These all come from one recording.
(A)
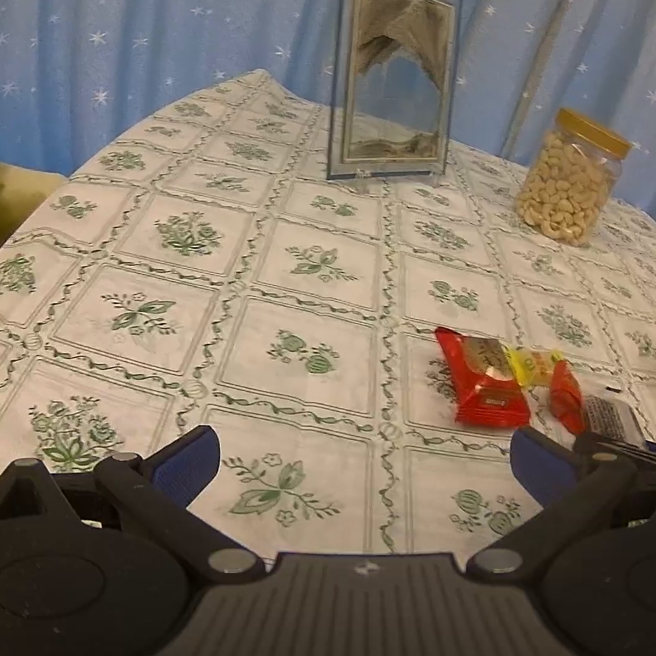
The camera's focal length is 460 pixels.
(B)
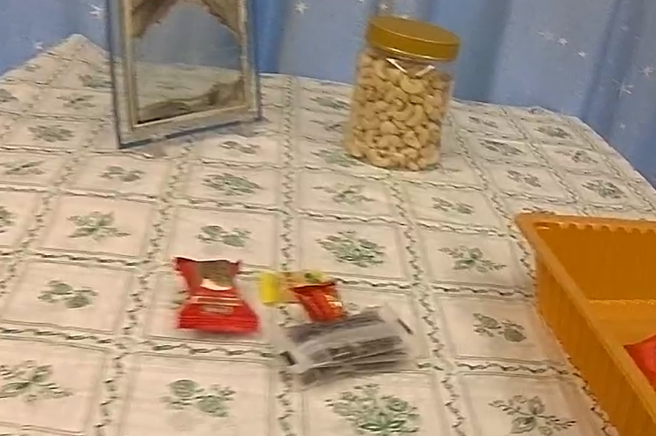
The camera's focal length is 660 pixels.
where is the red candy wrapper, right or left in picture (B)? left
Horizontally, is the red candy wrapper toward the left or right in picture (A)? right
